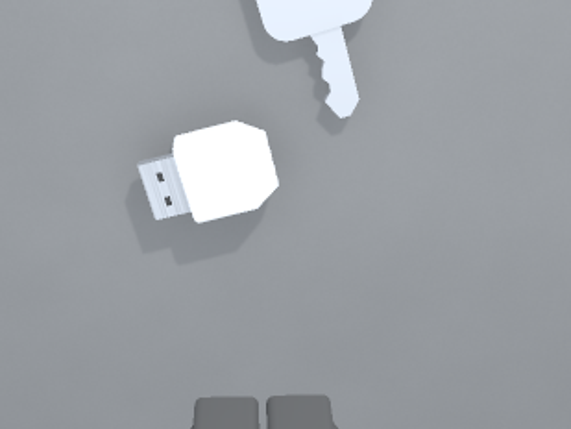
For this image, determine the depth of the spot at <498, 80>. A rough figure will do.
20 cm

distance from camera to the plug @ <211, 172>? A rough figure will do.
20 cm

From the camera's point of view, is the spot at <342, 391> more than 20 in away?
no

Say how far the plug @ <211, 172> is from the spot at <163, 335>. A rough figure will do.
5 cm

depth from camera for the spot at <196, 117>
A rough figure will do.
20 cm

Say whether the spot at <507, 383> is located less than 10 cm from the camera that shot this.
no

